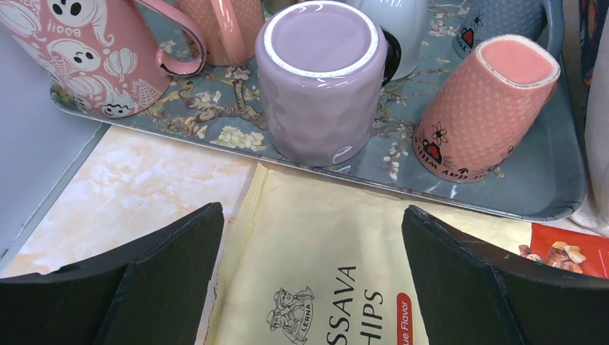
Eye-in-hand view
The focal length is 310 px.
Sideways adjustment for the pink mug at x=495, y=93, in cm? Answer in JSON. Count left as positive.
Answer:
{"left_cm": -10.5}
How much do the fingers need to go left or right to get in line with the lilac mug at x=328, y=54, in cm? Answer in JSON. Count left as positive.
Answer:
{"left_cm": -1.1}
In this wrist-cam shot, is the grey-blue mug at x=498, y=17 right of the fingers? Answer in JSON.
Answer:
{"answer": true}
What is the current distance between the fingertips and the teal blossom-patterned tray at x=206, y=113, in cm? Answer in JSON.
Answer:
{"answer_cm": 17.1}
